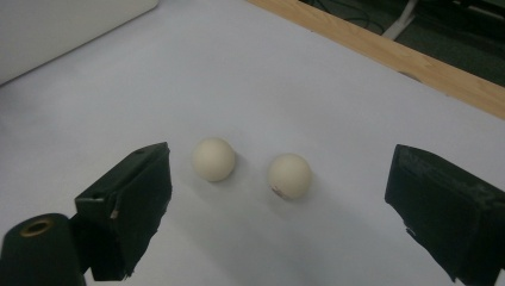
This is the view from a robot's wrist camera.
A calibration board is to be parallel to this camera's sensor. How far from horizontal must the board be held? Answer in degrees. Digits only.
34
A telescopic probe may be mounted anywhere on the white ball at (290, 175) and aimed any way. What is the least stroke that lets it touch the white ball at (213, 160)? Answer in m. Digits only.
0.03
